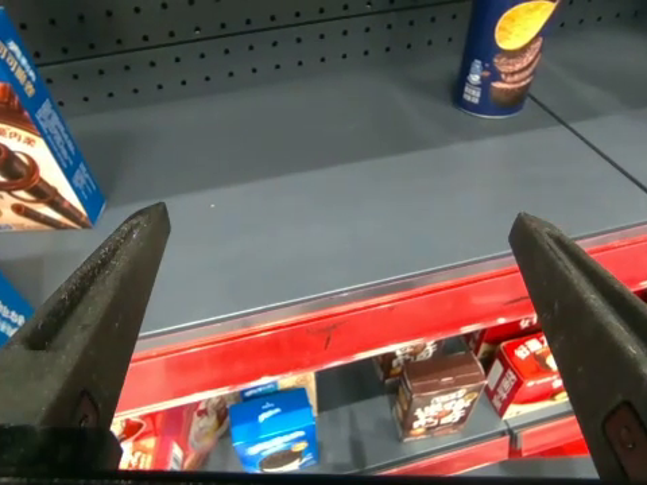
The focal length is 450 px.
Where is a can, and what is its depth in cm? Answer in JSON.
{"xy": [507, 20], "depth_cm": 34.0}
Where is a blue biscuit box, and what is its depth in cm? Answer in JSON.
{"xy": [272, 425], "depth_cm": 53.2}
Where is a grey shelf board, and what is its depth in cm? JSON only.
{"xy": [632, 82], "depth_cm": 42.9}
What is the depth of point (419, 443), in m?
0.594
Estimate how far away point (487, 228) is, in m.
0.300
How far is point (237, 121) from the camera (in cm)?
40.6
